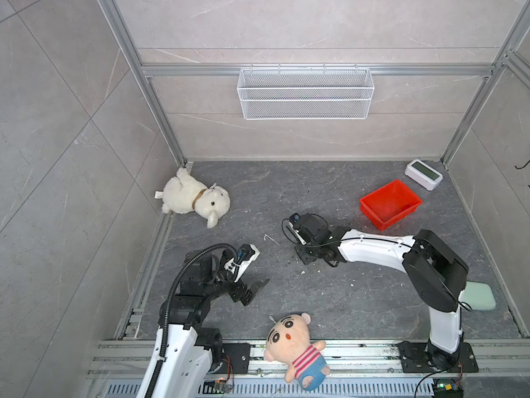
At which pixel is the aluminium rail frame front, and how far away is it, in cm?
(356, 368), 73.9 cm
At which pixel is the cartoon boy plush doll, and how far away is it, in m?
(288, 341), 0.700 m
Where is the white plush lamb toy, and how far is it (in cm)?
(181, 194), 100.1 cm
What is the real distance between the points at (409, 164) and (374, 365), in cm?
75.3
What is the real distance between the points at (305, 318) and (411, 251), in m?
0.405
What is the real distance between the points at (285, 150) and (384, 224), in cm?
53.7
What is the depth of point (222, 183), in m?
1.154
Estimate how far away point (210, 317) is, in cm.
82.3
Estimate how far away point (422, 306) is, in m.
0.844
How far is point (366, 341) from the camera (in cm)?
78.0
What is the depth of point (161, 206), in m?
1.010
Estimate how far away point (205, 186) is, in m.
1.042
